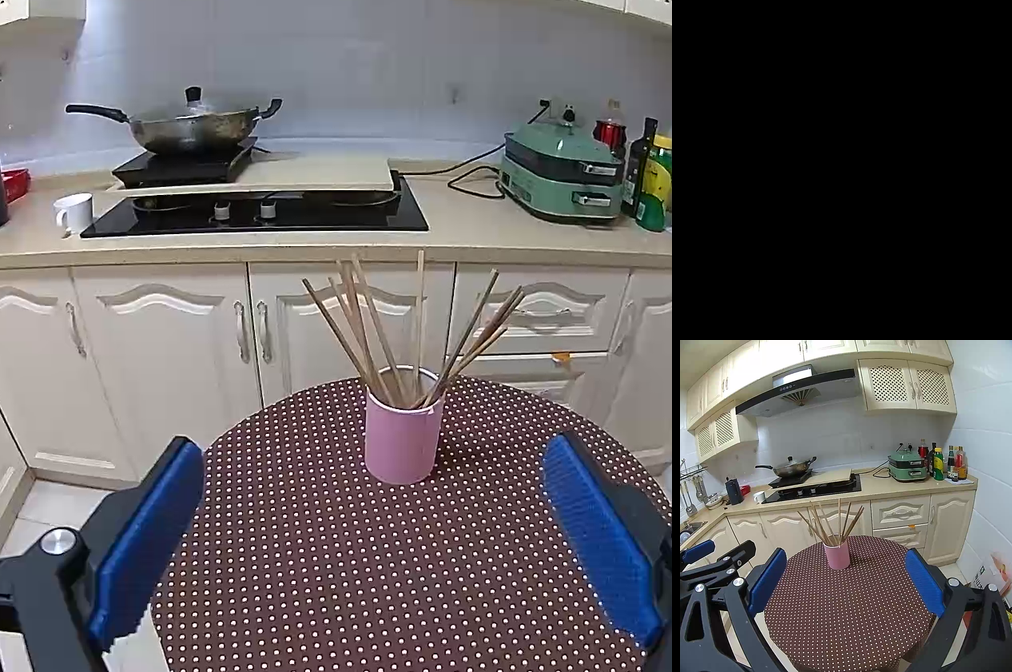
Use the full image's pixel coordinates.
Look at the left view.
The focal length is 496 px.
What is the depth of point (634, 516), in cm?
7.6
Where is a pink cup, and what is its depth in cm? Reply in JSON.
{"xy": [403, 436], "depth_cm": 47.9}
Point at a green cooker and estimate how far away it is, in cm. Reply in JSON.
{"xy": [563, 178], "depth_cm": 100.8}
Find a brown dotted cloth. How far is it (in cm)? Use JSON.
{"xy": [396, 613], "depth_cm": 37.3}
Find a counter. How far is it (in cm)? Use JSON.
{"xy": [491, 234], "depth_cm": 97.4}
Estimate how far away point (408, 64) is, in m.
1.26
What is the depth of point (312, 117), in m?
1.32
